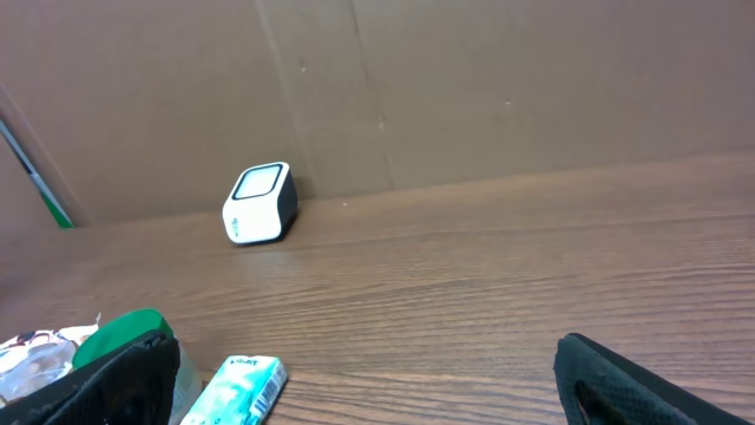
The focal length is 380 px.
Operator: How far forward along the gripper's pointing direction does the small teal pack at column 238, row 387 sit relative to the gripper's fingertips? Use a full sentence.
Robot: To be level with the small teal pack at column 238, row 387, the gripper must still advance 0.144 m.
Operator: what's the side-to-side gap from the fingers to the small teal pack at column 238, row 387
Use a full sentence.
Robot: The horizontal offset in the image from the tool tip to the small teal pack at column 238, row 387 is 0.108 m left.
